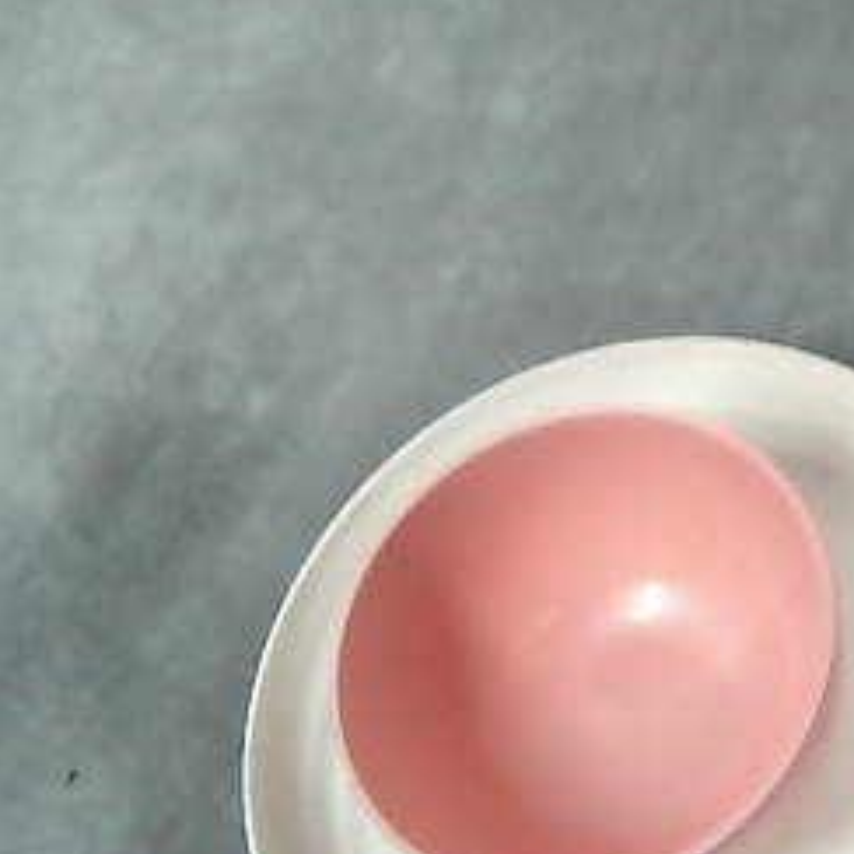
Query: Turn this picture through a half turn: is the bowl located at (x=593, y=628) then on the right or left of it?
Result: Left.
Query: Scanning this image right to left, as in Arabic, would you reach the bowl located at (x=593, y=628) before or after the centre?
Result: Before.
